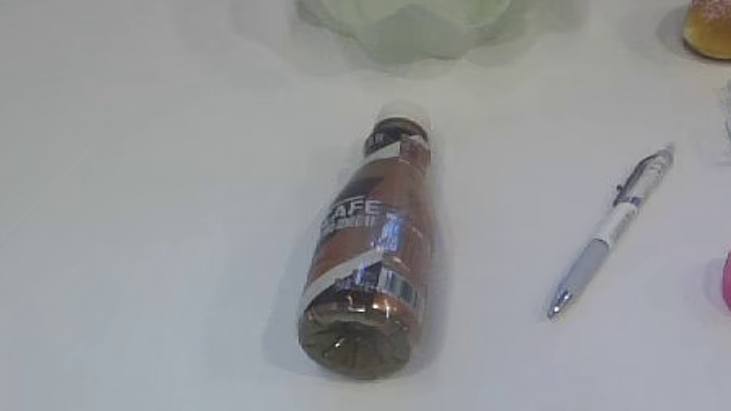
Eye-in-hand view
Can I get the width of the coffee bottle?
Approximately 5.5 centimetres.
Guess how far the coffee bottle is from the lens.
Around 35.8 centimetres.
